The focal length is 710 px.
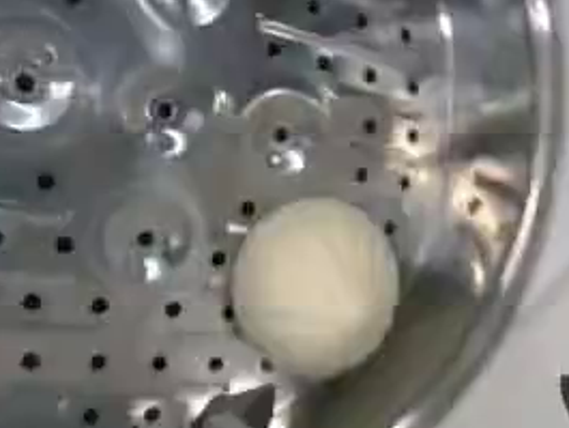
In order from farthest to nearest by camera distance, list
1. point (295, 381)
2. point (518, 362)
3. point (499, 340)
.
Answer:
point (518, 362) > point (295, 381) > point (499, 340)

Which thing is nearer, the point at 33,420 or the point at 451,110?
the point at 33,420

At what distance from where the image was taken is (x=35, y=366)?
0.289 meters

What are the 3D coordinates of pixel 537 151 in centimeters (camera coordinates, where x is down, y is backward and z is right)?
(-2.7, -29.4, 10.9)

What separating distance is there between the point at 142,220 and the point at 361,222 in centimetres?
9.0

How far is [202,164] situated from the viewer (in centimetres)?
30.6

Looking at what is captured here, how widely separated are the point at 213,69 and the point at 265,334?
0.111 metres

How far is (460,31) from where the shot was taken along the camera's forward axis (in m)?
0.333

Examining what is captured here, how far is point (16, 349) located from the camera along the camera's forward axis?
285 mm

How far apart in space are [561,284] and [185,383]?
0.405 metres

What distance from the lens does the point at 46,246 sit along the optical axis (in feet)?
0.936

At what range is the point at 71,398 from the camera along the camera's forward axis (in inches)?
11.57

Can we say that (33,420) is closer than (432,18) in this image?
Yes

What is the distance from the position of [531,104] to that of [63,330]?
0.213 metres

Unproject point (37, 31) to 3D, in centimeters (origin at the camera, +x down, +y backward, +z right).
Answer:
(-6.6, -27.6, -8.8)

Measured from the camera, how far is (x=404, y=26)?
0.335 meters

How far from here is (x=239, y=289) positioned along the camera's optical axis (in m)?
0.302
